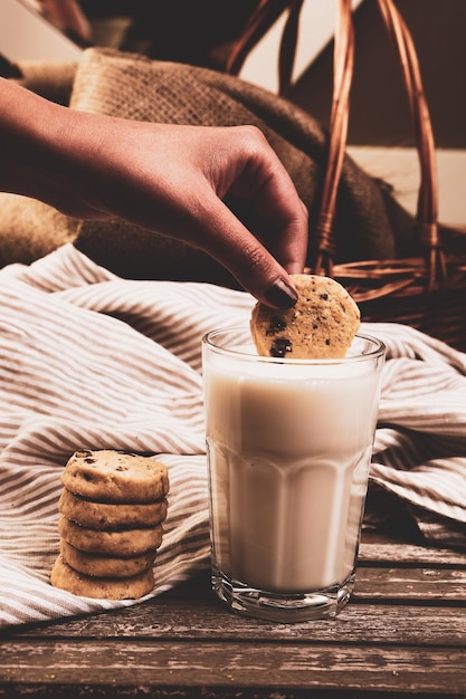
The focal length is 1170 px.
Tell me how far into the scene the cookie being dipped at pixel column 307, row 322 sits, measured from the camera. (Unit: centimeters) 53.7
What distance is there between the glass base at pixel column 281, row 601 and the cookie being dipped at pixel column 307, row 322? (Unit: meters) 0.131
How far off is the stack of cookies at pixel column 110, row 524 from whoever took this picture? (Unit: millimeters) 534
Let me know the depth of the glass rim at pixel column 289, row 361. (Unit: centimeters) 51.5
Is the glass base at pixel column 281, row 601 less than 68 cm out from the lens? Yes.
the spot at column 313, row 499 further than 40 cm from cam Yes.
